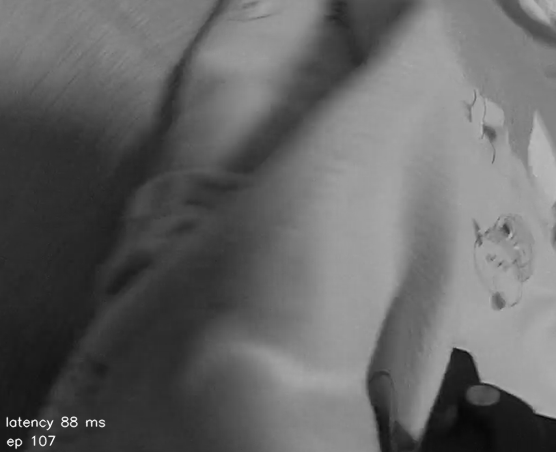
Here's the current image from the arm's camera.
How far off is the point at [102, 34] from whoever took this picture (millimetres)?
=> 74 mm.
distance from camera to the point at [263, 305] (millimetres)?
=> 65 mm.
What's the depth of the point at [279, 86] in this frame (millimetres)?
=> 91 mm.
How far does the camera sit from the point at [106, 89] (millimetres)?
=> 74 mm.
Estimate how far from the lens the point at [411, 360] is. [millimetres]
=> 75 mm.
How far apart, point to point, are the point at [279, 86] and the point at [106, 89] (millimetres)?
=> 39 mm.
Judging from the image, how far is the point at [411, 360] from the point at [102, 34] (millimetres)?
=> 89 mm.
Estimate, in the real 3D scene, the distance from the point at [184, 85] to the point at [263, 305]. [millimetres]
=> 50 mm.
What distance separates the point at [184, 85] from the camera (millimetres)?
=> 85 mm.
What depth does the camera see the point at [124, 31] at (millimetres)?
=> 77 mm.
